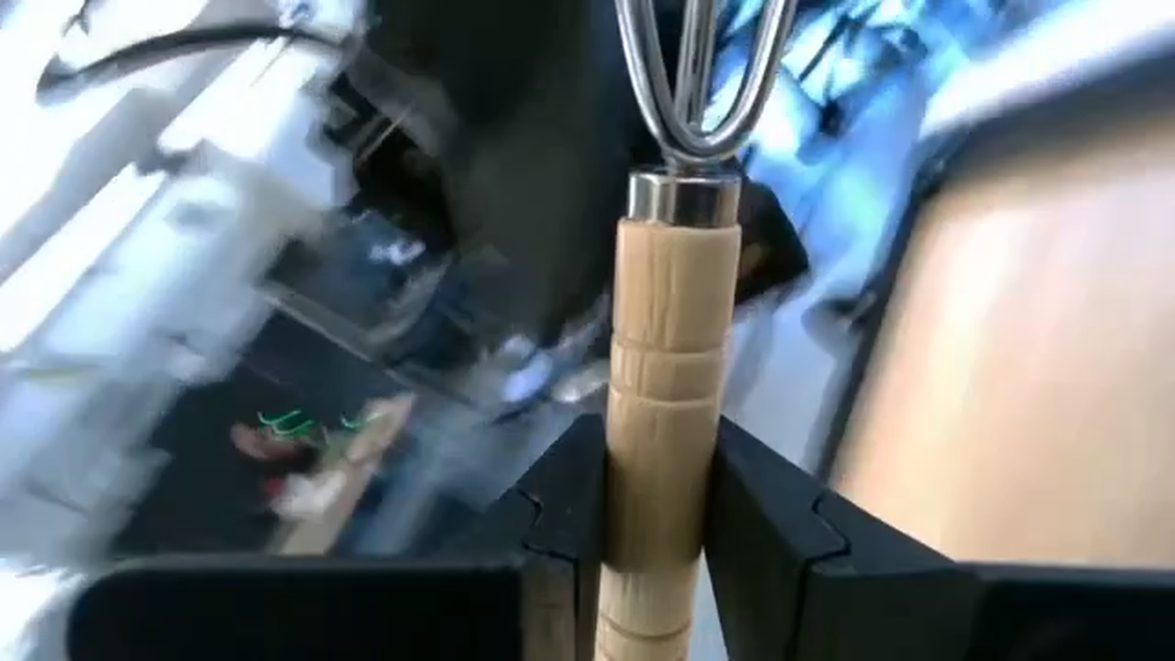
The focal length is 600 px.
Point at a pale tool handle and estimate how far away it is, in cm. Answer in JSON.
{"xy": [674, 259], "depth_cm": 8.2}
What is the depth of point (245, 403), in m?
3.06
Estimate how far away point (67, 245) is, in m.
2.90
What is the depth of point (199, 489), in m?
2.94
